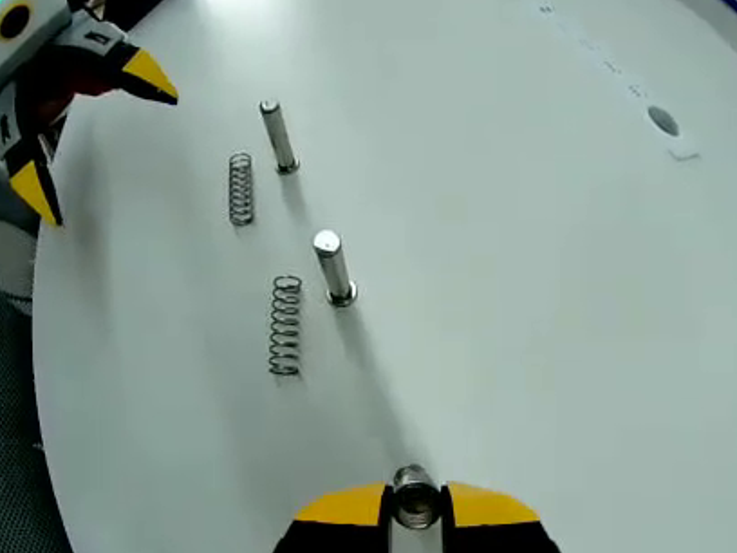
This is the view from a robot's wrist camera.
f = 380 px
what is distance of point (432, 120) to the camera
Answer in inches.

10.3 in

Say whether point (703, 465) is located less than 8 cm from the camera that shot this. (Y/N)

N

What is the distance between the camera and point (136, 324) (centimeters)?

20.8 cm

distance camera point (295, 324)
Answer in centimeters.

20.3 cm

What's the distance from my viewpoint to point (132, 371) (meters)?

0.196 m

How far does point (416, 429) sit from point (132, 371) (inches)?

6.7 in

